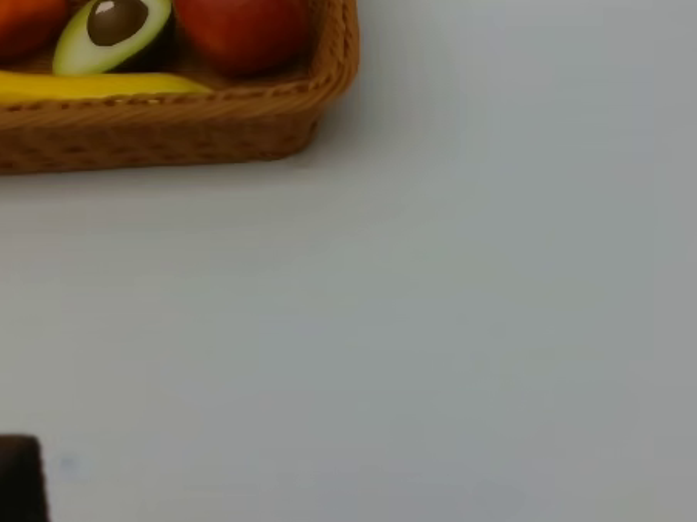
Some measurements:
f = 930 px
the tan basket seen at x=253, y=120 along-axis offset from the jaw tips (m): 0.38
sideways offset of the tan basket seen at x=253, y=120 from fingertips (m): 0.06 left
